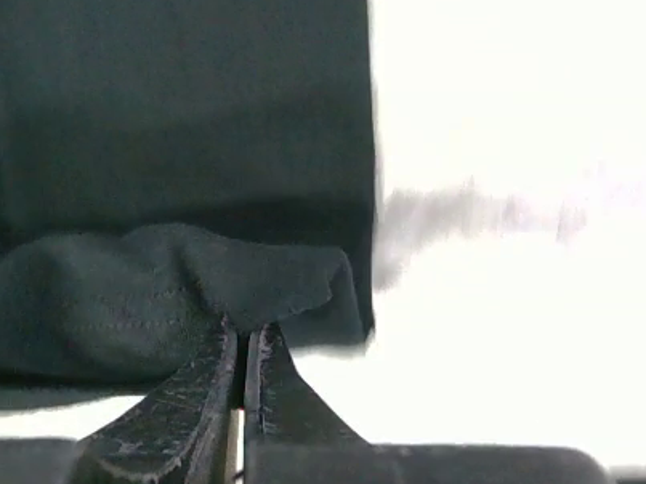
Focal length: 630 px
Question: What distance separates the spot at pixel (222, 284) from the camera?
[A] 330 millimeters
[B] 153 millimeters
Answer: B

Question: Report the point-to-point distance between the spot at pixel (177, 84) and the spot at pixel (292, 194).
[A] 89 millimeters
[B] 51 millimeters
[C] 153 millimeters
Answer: B

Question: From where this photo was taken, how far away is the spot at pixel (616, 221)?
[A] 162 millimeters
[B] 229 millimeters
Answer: B

